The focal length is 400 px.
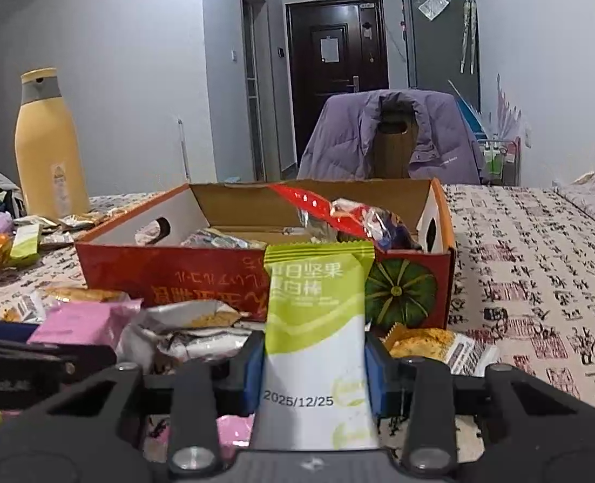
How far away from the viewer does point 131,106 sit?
2896 millimetres

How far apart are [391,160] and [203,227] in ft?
2.843

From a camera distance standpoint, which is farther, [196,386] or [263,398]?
[263,398]

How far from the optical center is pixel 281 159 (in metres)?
4.562

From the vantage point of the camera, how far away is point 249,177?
364.6 cm

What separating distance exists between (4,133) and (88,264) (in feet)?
14.079

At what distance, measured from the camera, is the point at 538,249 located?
403 mm

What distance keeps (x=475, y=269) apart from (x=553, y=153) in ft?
4.520

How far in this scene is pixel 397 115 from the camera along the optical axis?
4.002 ft

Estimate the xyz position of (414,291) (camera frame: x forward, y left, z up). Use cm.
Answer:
(26.4, -7.9, -3.4)

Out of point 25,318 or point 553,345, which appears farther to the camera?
point 25,318

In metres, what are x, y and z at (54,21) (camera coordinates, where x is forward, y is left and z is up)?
(2.763, 2.240, 2.005)

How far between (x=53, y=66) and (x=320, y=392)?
155.15 inches

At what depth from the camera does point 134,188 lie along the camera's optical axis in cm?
314.1

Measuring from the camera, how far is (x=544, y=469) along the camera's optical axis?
4.5cm

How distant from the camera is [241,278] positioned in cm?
29.7

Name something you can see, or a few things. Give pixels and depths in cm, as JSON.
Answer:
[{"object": "cardboard box", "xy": [216, 272], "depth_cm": 30.0}, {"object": "green nut bar", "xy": [319, 326], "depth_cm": 14.4}]

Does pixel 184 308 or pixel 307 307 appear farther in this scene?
pixel 184 308
